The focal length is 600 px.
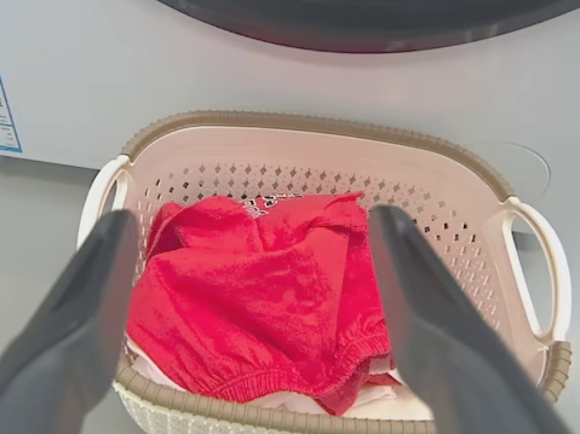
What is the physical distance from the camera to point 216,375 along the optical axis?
0.358 meters

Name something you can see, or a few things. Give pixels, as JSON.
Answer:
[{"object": "washing machine", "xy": [51, 0]}]

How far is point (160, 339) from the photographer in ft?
1.188

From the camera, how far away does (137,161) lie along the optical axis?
37.0cm

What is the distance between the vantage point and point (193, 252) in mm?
378

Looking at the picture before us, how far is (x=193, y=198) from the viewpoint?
421 millimetres

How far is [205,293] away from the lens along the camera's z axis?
367 millimetres
